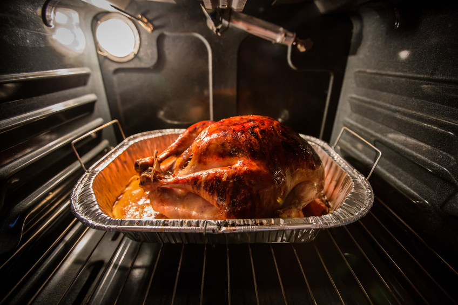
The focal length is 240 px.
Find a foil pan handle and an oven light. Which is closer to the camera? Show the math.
Foil pan handle: at (92, 133), depth ~ 39.5 cm
Oven light: at (117, 37), depth ~ 50.5 cm
Compare the depths: 39.5 < 50.5
Closer: foil pan handle
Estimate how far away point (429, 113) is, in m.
0.352
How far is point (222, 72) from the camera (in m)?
0.538
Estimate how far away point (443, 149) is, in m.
0.334
